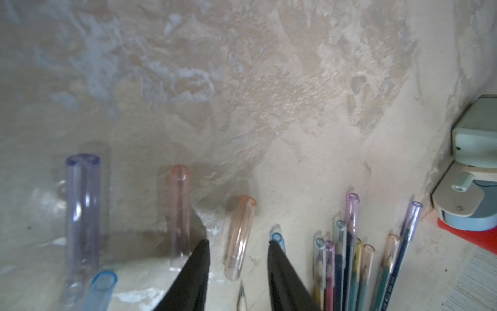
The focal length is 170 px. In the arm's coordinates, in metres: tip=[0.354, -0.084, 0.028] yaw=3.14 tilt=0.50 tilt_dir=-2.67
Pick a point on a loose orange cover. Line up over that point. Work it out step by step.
Loose orange cover: pixel (242, 228)
Spot straight below the gripper: (233, 236)
Error right in the image ≈ 0.006 m
Error up in the image ≈ 0.003 m
Image right, in the arm's axes = (cos(yaw), sin(yaw)) = (cos(3.14), sin(3.14)) = (-1.000, 0.002)
Image up, in the arm's axes = (-sin(yaw), cos(yaw)) = (-0.002, -1.000)
Move = error right × image right + error up × image up = 0.006 × (-1.000, 0.002) + 0.003 × (-0.002, -1.000) = (-0.006, -0.003) m
New position = tip + move = (0.354, -0.084) + (-0.006, -0.003) = (0.348, -0.087) m
Length of the move = √((-0.006)² + (-0.003)²) = 0.007 m
Lined up before the move (within 0.02 m)? 0.007 < 0.02, so yes
